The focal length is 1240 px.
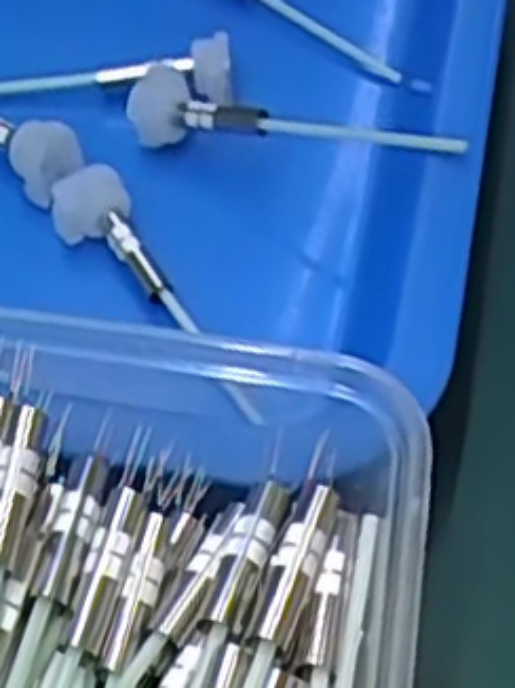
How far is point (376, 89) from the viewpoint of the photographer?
34.3cm

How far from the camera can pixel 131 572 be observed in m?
0.195

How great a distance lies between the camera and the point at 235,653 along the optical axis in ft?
0.579

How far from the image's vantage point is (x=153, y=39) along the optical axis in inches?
14.97

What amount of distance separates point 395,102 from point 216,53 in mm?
51

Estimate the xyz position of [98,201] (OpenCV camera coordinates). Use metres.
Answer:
(-0.037, -0.033, 0.297)

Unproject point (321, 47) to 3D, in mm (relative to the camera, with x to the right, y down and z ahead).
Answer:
(18, -80, 349)

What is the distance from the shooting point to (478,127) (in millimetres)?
276

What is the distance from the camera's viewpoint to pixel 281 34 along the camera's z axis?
14.03 inches

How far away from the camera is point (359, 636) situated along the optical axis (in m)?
0.182

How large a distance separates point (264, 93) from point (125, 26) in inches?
1.98

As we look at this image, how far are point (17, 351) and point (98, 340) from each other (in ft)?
0.046

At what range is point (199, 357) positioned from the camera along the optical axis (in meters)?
0.207

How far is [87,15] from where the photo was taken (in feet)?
1.270

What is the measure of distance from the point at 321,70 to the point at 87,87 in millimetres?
66

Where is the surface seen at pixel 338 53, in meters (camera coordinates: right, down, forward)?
(0.022, -0.078, 0.347)
